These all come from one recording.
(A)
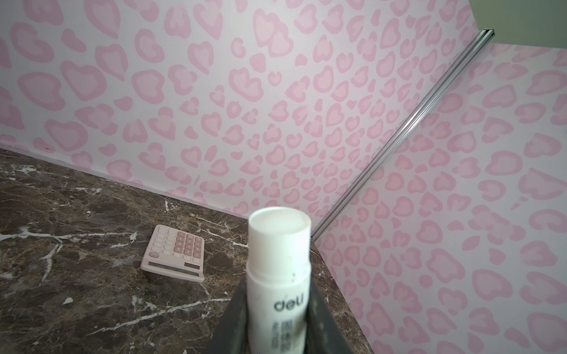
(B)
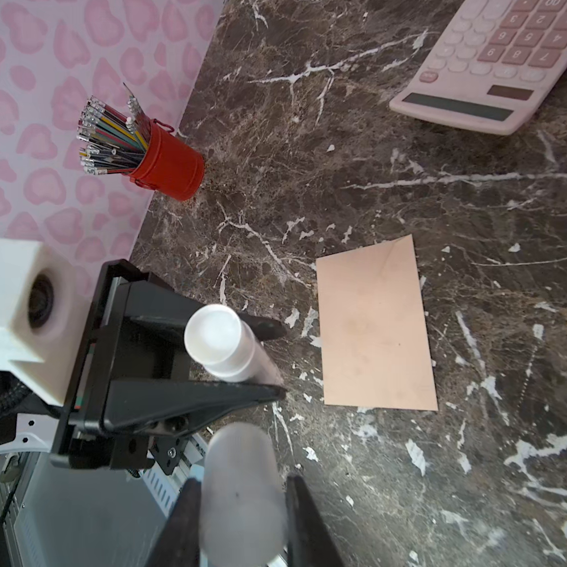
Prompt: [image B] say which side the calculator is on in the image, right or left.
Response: Right.

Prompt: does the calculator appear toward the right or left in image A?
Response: Left.

